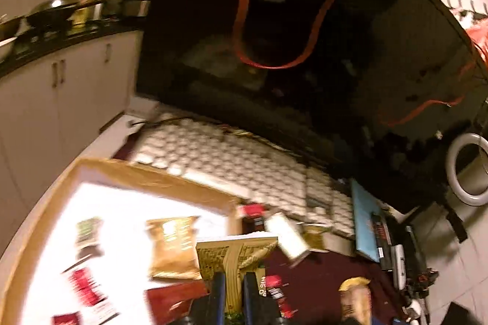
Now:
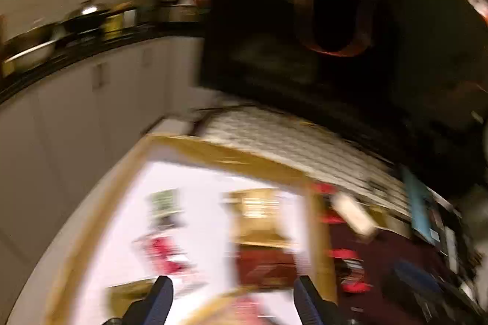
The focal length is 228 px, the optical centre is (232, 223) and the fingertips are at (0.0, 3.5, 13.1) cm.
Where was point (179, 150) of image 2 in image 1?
[106, 172]
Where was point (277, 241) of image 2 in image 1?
[194, 273]
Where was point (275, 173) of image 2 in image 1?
[202, 195]
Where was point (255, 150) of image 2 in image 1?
[184, 170]
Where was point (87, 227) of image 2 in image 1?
[16, 261]
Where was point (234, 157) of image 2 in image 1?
[159, 180]
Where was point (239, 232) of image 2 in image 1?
[157, 263]
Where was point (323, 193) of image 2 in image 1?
[255, 215]
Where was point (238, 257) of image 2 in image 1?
[152, 291]
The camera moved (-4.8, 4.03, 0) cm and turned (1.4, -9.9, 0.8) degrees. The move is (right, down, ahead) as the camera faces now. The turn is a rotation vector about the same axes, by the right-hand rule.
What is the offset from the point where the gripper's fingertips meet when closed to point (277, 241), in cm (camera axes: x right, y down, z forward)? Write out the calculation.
Match in image 1: (194, 273)
Lens distortion: small
Corrected for the turn = (194, 273) rotated by (-1.4, 9.9, -0.8) degrees = (234, 278)
Disparity in x = 234 - 277 = -43 px
Pixels from centre = 234 - 232 = 2 px
Depth = (focal length × move right - pixels from centre × move ahead) / disparity = (228 × (-4.8) - 2 × 0) / (-43) = (-1094.4 - 0) / (-43) = -1094.4 / (-43) = 25.5 cm
Right of the camera = (x - centre x) × depth / focal length = (277 - 232) × 25.5 / 228 = 5.0 cm
Down from the camera = (y - centre y) × depth / focal length = (241 - 223) × 25.5 / 228 = 2.0 cm
Offset = (right, down, depth) - fingertips = (5.0, 2.0, 25.5) - (0.0, 3.5, 13.1) = (5.0, -1.5, 12.4) cm
Is that point where the fingertips would close? no
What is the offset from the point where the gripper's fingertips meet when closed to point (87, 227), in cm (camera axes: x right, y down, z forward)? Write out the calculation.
Match in image 1: (16, 261)
Lens distortion: too large to triangulate
Estimated depth ≈ 17.5 cm
Right of the camera ≈ -13.0 cm
Down from the camera ≈ 0.4 cm
Offset = (right, down, depth) - fingertips = (-13.0, 0.4, 17.5) - (0.0, 3.5, 13.1) = (-13.0, -3.1, 4.4) cm
Is that point where the fingertips would close? no
